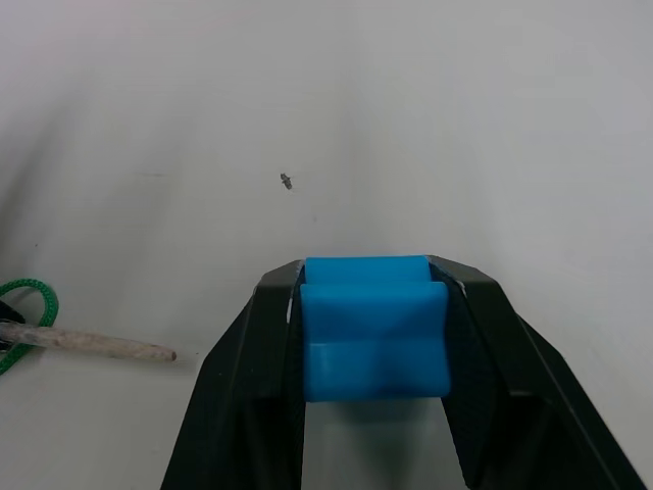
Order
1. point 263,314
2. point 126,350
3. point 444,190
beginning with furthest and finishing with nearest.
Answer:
point 444,190 > point 126,350 > point 263,314

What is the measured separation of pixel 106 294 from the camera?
10.9 centimetres

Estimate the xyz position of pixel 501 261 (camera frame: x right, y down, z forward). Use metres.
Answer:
(0.047, 0.005, 0.106)

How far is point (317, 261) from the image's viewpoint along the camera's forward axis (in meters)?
0.090

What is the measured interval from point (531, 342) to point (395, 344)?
24 mm

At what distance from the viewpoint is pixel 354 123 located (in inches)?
5.68

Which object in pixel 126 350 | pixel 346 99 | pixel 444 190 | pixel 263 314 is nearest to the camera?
pixel 263 314

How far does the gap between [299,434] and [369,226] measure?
0.063m

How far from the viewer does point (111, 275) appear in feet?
0.373

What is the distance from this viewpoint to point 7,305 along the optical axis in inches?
4.28

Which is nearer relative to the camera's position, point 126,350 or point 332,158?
point 126,350

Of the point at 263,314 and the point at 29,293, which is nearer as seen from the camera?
the point at 263,314

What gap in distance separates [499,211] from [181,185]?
10.1cm

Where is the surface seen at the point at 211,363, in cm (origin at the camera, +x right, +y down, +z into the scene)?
(-1.8, 1.9, 6.3)

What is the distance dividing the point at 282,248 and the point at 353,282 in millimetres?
38

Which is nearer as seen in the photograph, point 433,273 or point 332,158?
point 433,273

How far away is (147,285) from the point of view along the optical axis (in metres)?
0.110

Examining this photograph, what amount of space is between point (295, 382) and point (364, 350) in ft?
0.052

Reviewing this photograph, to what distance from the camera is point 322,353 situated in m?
0.076

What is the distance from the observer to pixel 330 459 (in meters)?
0.084

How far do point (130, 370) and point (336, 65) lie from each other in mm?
136

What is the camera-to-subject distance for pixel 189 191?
132mm

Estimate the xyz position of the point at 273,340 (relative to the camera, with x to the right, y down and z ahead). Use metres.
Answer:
(-0.008, 0.016, 0.063)
